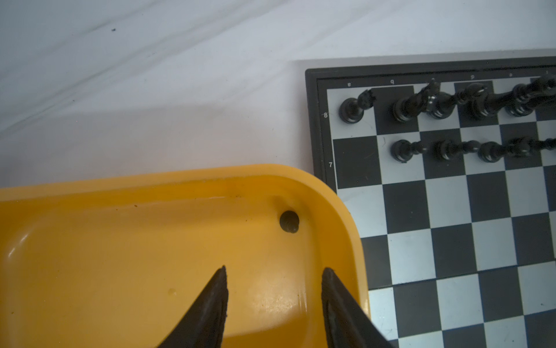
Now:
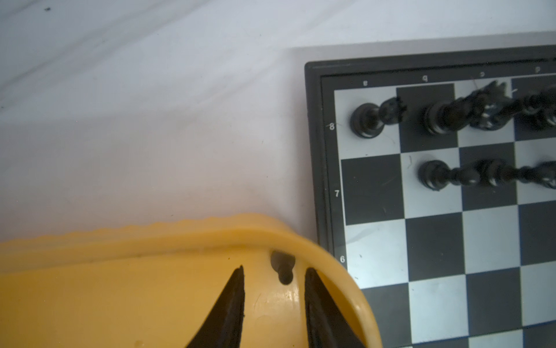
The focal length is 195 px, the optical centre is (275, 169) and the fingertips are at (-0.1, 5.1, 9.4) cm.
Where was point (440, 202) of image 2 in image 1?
[408, 172]
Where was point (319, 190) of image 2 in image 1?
[317, 161]
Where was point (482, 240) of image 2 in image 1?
[441, 201]
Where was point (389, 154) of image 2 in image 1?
[368, 136]
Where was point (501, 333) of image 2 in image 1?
[461, 276]
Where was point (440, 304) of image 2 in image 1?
[412, 252]
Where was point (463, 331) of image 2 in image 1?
[432, 274]
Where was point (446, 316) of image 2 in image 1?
[418, 262]
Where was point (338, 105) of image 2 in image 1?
[330, 100]
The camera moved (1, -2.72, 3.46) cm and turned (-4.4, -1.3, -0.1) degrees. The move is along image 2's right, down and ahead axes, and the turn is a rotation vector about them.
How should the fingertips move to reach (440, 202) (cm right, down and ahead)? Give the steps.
Same point in image 1: (408, 172)
Lens distortion: small
Corrected for the turn = (408, 172) rotated by (4.4, 1.3, 0.1) degrees = (415, 157)
Parallax in y = 157 − 202 = -45 px
Pixels from centre = 157 − 169 = -12 px
Depth = (focal length × move down − pixels from centre × move ahead) / parallax = (195 × (-2.72) − (-12) × 3.46) / (-45) = (-530.4 − (-41.52)) / (-45) = -488.88 / (-45) = 10.9 cm
Right of the camera = (x − centre x) × depth / focal length = (440 − 275) × 10.9 / 195 = 9.2 cm
Down from the camera = (y − centre y) × depth / focal length = (202 − 169) × 10.9 / 195 = 1.8 cm
Offset = (right, down, depth) − fingertips = (9.2, 1.8, 10.9) − (-0.1, 5.1, 9.4) = (9.3, -3.3, 1.5) cm
If I closed now, would that point be between the fingertips? no
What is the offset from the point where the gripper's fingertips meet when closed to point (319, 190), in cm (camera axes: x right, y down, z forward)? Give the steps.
Same point in image 1: (317, 161)
Lens distortion: small
Corrected for the turn = (317, 161) rotated by (4.4, 1.3, 0.1) degrees = (322, 146)
Parallax in y = 146 − 190 = -44 px
Pixels from centre = 146 − 169 = -23 px
Depth = (focal length × move down − pixels from centre × move ahead) / parallax = (195 × (-2.72) − (-23) × 3.46) / (-44) = (-530.4 − (-79.58)) / (-44) = -450.82 / (-44) = 10.2 cm
Right of the camera = (x − centre x) × depth / focal length = (319 − 275) × 10.2 / 195 = 2.3 cm
Down from the camera = (y − centre y) × depth / focal length = (190 − 169) × 10.2 / 195 = 1.1 cm
Offset = (right, down, depth) − fingertips = (2.3, 1.1, 10.2) − (-0.1, 5.1, 9.4) = (2.4, -4.0, 0.8) cm
If I closed now, would that point be between the fingertips? no
